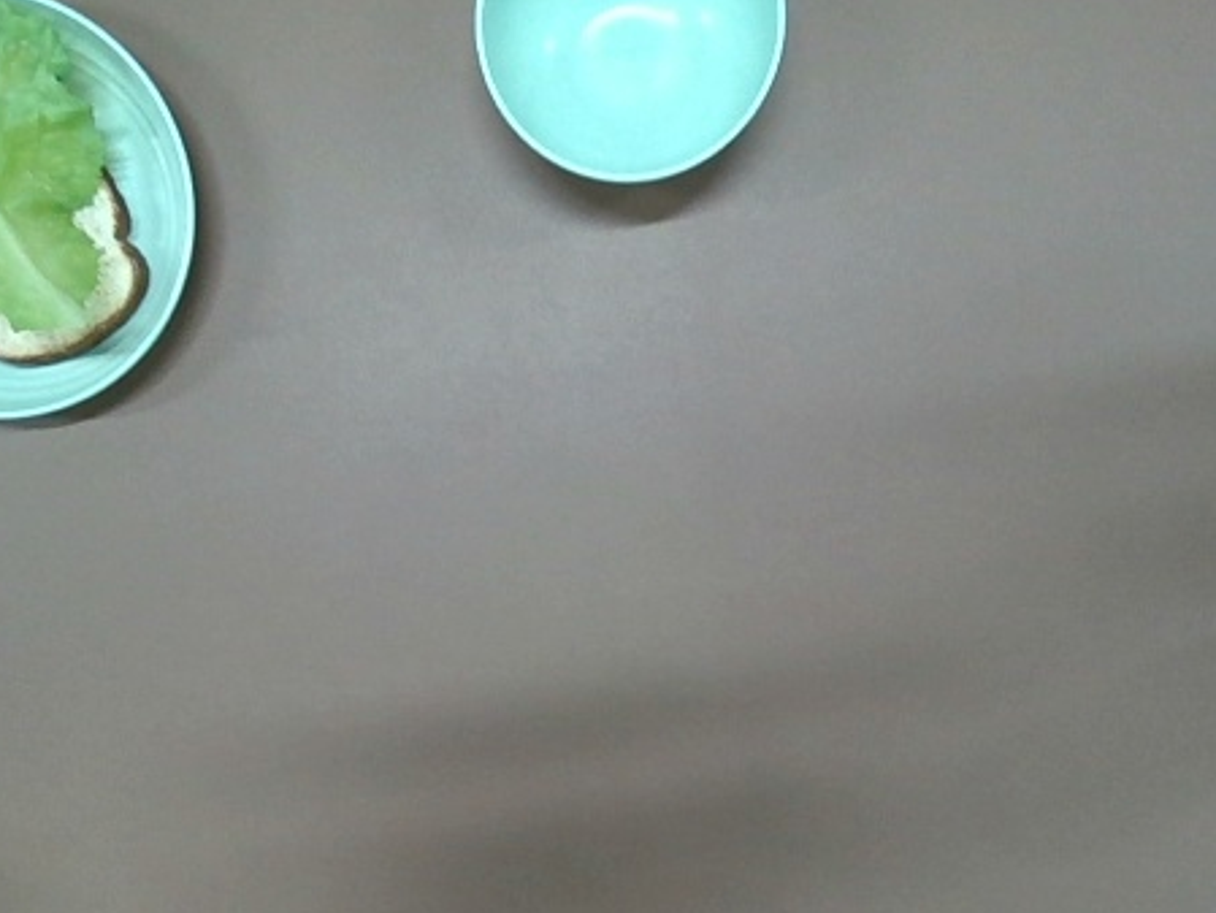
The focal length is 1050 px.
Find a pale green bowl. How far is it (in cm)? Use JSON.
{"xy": [629, 47], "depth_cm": 49.1}
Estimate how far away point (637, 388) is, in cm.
51.9
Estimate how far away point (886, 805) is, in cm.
54.8
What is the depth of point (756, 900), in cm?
55.6
